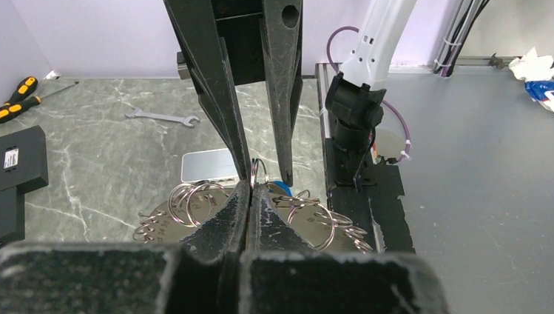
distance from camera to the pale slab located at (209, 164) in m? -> 0.556
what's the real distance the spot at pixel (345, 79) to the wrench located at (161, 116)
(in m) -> 0.400
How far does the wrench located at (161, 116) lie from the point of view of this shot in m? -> 0.679
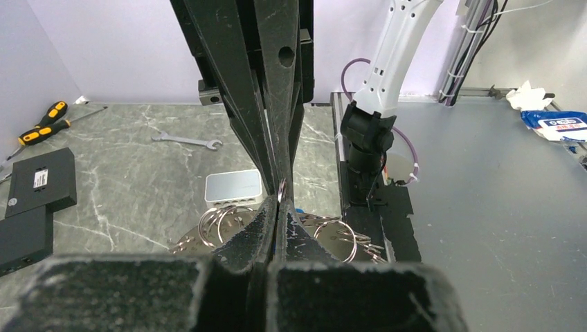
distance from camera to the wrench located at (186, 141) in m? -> 0.681
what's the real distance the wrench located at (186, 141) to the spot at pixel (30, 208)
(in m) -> 0.303
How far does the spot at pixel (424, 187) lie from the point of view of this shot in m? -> 0.576
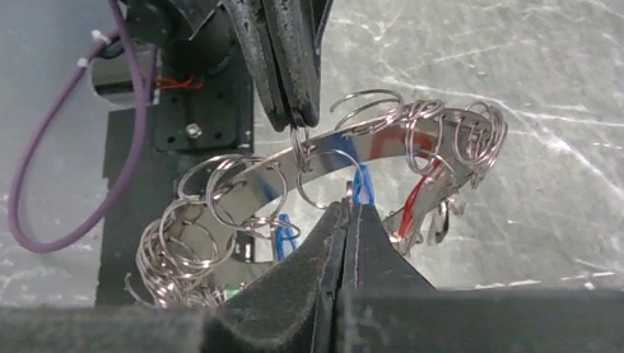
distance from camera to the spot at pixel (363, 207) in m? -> 0.139
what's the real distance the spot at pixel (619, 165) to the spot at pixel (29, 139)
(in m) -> 0.509
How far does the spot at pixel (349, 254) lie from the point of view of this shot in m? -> 0.105
